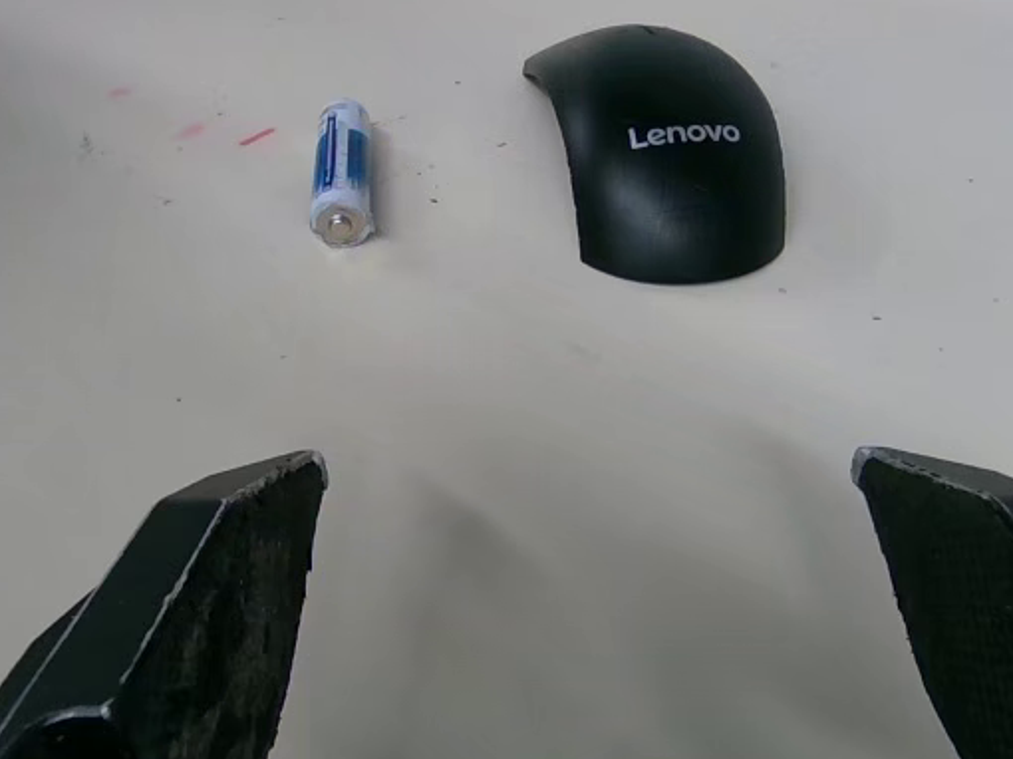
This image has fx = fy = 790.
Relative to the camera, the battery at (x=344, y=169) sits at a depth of 7.2 in.
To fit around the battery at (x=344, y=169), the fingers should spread 0.5 in.
